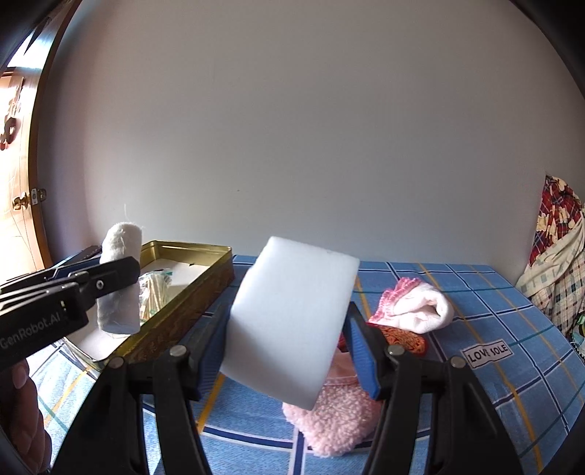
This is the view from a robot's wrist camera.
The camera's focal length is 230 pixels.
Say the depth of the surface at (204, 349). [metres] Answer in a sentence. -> From where the picture was taken, the surface at (204, 349) is about 0.076 m away.
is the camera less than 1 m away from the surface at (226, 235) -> Yes.
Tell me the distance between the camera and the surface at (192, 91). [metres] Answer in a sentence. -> From where the picture was taken, the surface at (192, 91) is about 0.353 m away.
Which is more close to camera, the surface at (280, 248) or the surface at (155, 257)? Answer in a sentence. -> Between the surface at (280, 248) and the surface at (155, 257), the lens is nearest to the surface at (280, 248).
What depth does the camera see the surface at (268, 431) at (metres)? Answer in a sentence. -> From the lens, the surface at (268, 431) is about 0.131 m away.
